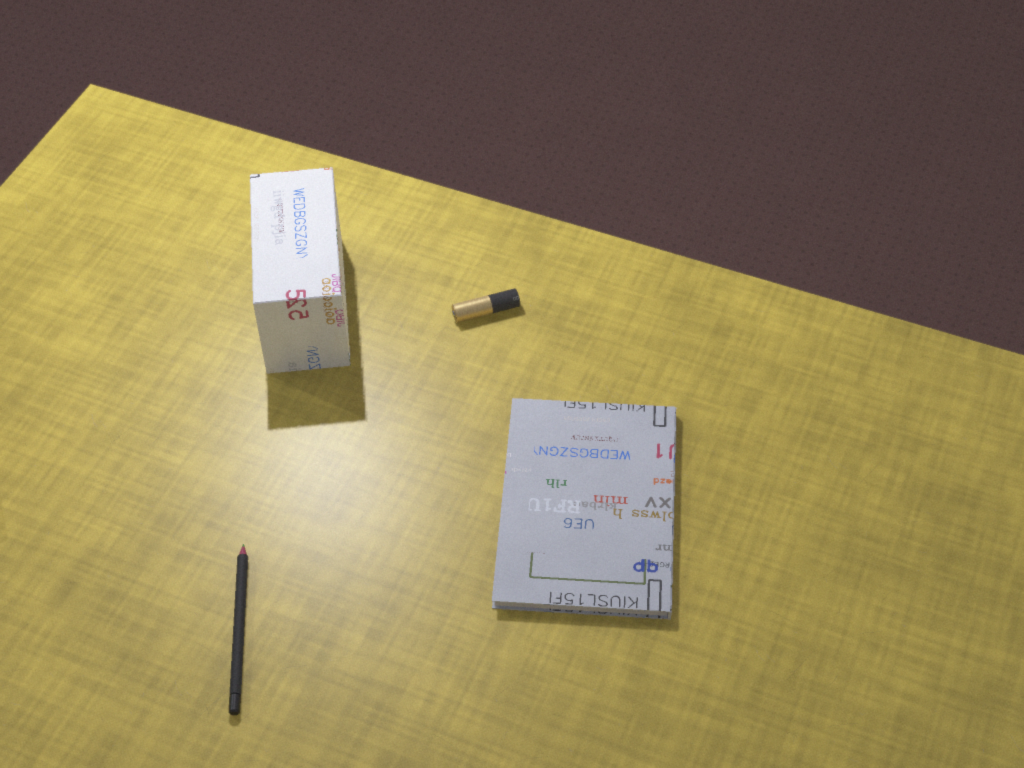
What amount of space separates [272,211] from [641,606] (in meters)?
0.400

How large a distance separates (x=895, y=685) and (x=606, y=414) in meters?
0.276

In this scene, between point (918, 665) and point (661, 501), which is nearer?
point (918, 665)

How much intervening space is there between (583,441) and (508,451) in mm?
53

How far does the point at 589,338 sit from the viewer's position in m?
1.264

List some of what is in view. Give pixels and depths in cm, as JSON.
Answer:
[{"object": "book", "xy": [587, 509], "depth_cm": 115.3}, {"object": "box", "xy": [298, 271], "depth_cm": 120.5}]

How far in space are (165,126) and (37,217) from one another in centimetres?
13.8

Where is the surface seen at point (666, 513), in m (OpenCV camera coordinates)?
(0.104, 0.087, 1.150)

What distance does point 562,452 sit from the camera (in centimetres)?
118.4

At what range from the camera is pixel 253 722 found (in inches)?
41.92

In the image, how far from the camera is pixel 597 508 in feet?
3.785

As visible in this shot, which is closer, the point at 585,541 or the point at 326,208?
the point at 585,541

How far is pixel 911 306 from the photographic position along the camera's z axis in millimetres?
2279

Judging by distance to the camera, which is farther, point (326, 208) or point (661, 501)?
point (326, 208)

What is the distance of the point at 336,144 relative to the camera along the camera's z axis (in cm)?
249.8

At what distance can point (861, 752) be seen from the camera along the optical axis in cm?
104.6

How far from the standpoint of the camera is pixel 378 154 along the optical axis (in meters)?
2.483

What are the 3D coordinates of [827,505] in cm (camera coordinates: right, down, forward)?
(21.6, 8.3, 116.4)
